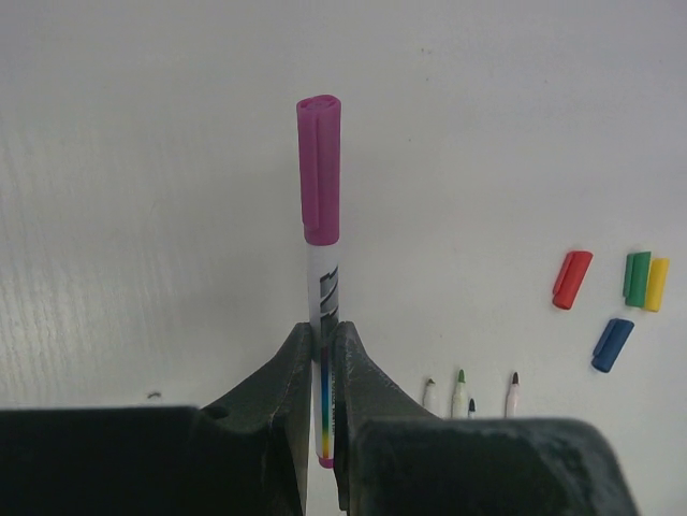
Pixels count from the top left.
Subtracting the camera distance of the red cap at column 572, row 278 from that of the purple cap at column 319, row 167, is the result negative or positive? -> negative
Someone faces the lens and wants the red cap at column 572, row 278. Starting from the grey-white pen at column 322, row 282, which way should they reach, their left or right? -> left
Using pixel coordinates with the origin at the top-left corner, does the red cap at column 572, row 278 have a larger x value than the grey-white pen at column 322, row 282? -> yes
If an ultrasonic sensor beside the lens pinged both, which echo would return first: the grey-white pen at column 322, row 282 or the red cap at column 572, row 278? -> the grey-white pen
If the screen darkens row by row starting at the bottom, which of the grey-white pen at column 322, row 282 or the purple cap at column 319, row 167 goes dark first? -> the grey-white pen
